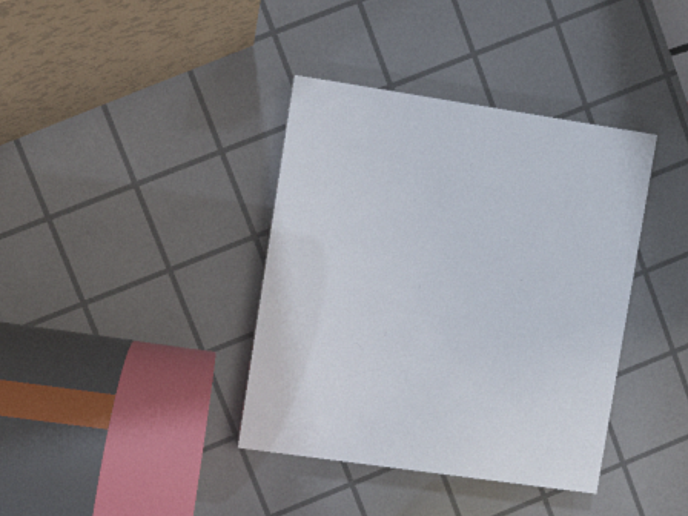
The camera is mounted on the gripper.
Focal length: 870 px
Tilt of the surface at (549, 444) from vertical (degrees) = 90
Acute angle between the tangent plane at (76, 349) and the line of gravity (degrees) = 16
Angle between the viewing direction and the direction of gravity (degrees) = 9
